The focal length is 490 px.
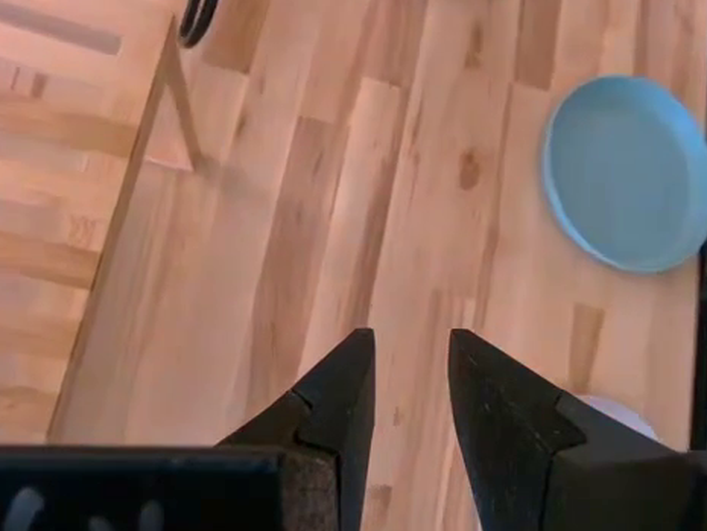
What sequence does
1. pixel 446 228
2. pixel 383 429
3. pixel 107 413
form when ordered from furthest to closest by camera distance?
pixel 446 228 → pixel 383 429 → pixel 107 413

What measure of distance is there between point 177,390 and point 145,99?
216mm

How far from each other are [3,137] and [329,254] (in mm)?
231

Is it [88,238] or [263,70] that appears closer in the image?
[88,238]

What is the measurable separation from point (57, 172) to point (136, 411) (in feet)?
0.67

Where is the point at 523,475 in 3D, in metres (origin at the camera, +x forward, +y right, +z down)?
(0.068, 0.024, 0.029)

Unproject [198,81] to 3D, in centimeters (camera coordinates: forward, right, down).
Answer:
(38.7, -12.0, -14.3)

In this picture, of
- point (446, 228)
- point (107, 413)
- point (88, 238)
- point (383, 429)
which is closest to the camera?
point (88, 238)

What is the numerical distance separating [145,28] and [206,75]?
18.4 centimetres

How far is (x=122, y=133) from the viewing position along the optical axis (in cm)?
20.5

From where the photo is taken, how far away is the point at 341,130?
1.334 ft

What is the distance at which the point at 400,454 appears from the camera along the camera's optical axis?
37.9 cm

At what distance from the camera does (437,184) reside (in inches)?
16.45

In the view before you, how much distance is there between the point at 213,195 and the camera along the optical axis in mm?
377

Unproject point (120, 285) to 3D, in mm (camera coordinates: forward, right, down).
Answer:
(354, -164, 14)

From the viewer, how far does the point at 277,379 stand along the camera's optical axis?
0.37m

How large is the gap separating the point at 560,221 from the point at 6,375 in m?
0.40

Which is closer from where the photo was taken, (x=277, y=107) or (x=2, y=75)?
(x=2, y=75)

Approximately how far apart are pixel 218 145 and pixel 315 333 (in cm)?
16.3

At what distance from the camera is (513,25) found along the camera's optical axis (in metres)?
0.46

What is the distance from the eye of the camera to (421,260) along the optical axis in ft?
1.33

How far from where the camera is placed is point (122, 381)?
34.5 cm

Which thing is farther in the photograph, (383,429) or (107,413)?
(383,429)
